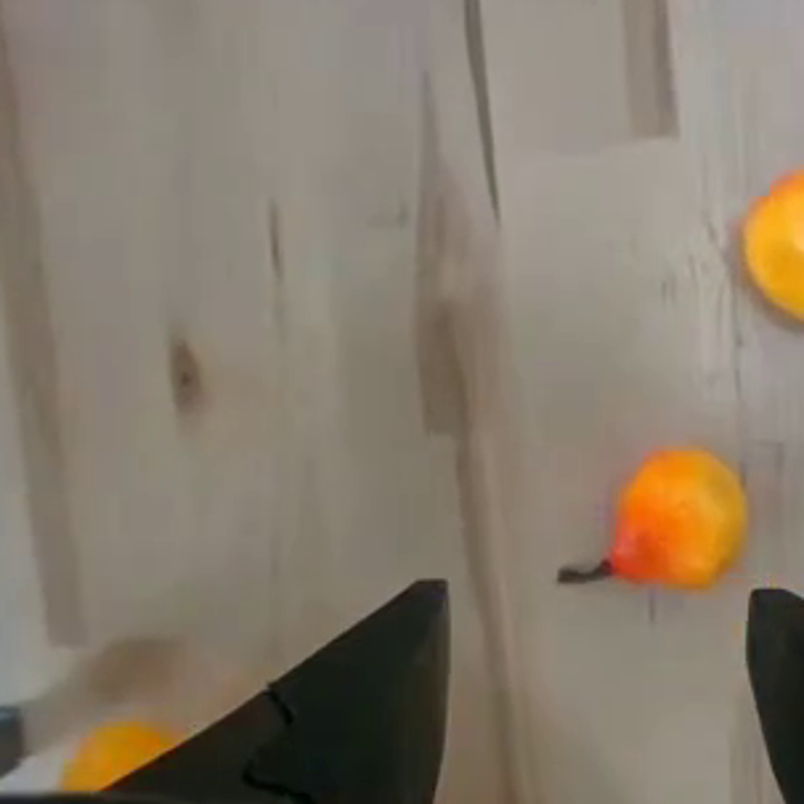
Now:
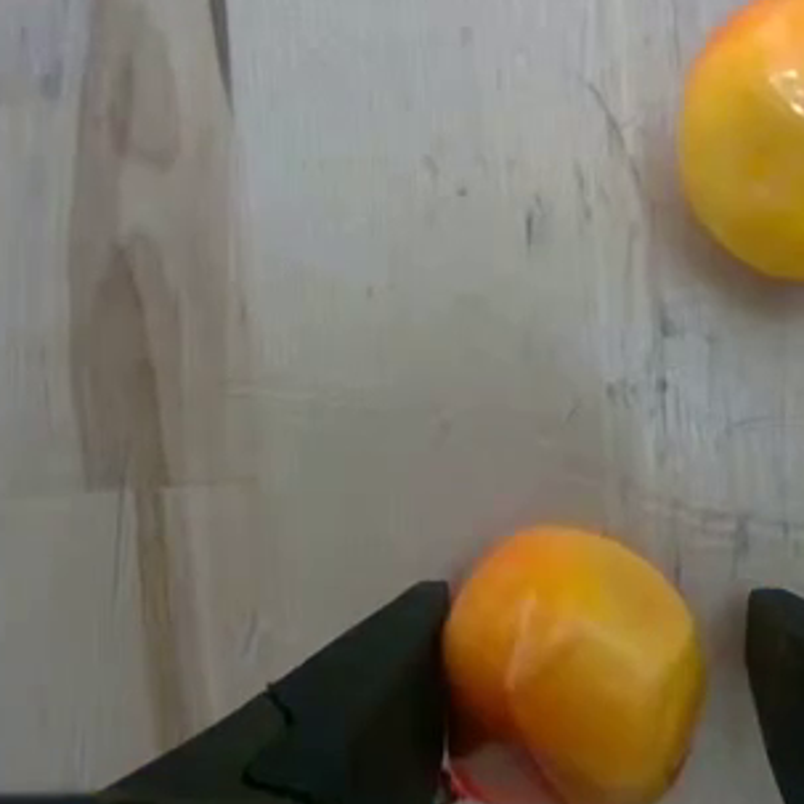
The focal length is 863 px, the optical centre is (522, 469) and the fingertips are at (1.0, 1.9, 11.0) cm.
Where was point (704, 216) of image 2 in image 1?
[759, 284]
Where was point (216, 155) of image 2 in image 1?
[491, 251]
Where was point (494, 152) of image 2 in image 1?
[645, 247]
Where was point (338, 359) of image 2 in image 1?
[560, 361]
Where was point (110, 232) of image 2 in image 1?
[437, 294]
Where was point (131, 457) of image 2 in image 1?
[451, 418]
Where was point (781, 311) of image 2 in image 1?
out of view
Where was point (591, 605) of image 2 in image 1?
[698, 486]
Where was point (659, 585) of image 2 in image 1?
[731, 479]
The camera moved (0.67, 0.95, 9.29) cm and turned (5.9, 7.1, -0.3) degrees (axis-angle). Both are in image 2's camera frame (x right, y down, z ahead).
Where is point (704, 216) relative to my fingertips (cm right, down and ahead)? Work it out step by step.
Same point in image 1: (759, 284)
Lens distortion: small
Corrected for the turn = (759, 284) rotated by (-5.9, -7.1, 0.3) degrees = (645, 380)
Parallax in y = 380 - 216 = 164 px
Pixels from centre = 380 - 469 = -89 px
Depth = (focal length * move down - pixels from centre * move ahead) / parallax = (863 * 0.95 - (-89) * 9.29) / 164 = (819.85 - (-826.81)) / 164 = 1646.66 / 164 = 10.0 cm
Right of the camera = (x - centre x) * depth / focal length = (704 - 522) * 10.0 / 863 = 2.1 cm
Down from the camera = (y - centre y) * depth / focal length = (216 - 469) * 10.0 / 863 = -2.9 cm
From the fingertips = (right, down, depth) - fingertips = (2.1, -2.9, 10.0) - (1.0, 1.9, 11.0) = (1.1, -4.8, -1.0) cm
Would closing now pinch that exact spot? no
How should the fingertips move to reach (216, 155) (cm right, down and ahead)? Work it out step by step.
Same point in image 1: (491, 251)
Lens distortion: small
Corrected for the turn = (491, 251) rotated by (-5.9, -7.1, 0.3) degrees = (385, 341)
Parallax in y = 341 - 155 = 186 px
Pixels from centre = 341 - 469 = -128 px
Depth = (focal length * move down - pixels from centre * move ahead) / parallax = (863 * 0.95 - (-128) * 9.29) / 186 = (819.85 - (-1189.12)) / 186 = 2008.97 / 186 = 10.8 cm
Right of the camera = (x - centre x) * depth / focal length = (216 - 522) * 10.8 / 863 = -3.8 cm
Down from the camera = (y - centre y) * depth / focal length = (155 - 469) * 10.8 / 863 = -3.9 cm
From the fingertips = (right, down, depth) - fingertips = (-3.8, -3.9, 10.8) - (1.0, 1.9, 11.0) = (-4.8, -5.8, -0.2) cm
Would closing now pinch that exact spot? no
